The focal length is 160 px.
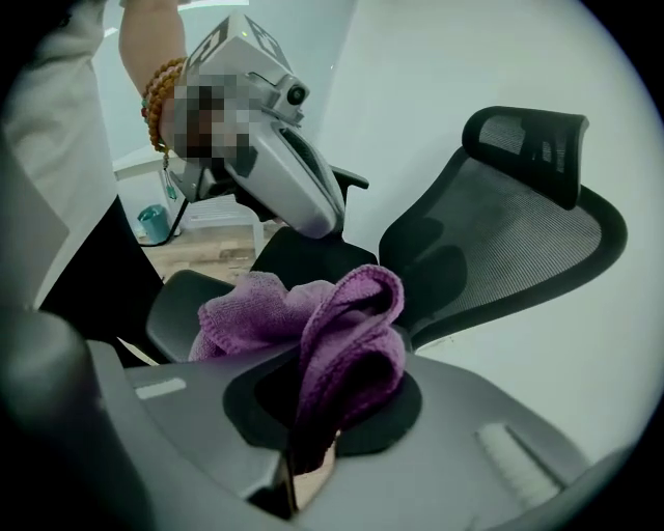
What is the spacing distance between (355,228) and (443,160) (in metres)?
0.75

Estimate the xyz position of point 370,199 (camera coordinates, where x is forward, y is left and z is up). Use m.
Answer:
(0.983, -0.269, 0.421)

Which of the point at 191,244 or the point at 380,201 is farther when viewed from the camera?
the point at 191,244

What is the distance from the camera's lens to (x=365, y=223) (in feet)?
3.46

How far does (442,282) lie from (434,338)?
0.371 ft

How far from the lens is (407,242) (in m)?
0.42

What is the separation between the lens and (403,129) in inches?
26.08

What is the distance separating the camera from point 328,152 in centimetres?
114.2

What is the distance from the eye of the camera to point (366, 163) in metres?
0.98

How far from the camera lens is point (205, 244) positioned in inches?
45.26

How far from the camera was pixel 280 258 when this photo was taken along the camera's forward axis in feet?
1.79

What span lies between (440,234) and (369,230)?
71.4 cm

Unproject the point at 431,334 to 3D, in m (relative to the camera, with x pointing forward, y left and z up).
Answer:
(0.252, -0.190, -0.136)

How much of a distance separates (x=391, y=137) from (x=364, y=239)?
2.221 ft

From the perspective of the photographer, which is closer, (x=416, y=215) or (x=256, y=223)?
(x=416, y=215)

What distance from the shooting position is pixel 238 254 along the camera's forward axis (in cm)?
114.7

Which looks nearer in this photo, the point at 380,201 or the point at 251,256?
the point at 380,201
